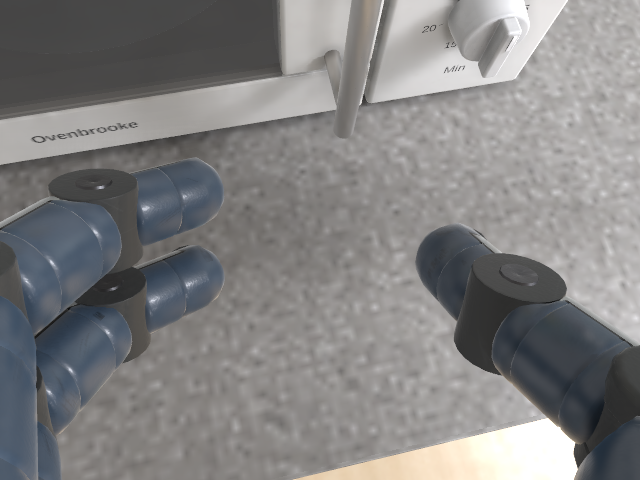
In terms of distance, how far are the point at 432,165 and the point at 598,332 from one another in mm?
289

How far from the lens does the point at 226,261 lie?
1.111 ft

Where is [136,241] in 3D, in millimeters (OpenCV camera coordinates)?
(-37, 0, 105)

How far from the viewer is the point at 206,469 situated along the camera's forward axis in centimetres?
30.1

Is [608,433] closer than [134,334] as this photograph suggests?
Yes

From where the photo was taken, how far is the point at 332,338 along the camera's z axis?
32.7cm

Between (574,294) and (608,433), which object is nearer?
(608,433)

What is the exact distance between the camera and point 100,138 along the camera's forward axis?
1.084 feet

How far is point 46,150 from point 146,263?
0.833 ft

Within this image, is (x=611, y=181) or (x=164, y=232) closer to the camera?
(x=164, y=232)

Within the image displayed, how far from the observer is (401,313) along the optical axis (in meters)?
0.334

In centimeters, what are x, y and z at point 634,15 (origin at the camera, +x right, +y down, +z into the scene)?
(25.0, -17.8, 41.6)

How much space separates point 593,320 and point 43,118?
304mm

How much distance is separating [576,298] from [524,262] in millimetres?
267

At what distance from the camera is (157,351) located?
0.319m

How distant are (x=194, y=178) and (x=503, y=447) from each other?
1.244m

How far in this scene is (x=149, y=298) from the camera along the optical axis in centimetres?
11.4

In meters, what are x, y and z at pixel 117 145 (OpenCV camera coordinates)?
(-0.133, -0.062, 0.343)

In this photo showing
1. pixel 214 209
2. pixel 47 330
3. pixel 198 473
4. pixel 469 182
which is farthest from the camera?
pixel 469 182

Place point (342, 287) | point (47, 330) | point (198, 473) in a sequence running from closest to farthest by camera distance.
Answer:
point (47, 330) → point (198, 473) → point (342, 287)

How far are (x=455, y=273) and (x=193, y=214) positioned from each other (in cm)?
5.8

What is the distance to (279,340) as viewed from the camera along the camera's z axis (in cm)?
32.5

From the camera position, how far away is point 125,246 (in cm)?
10.2
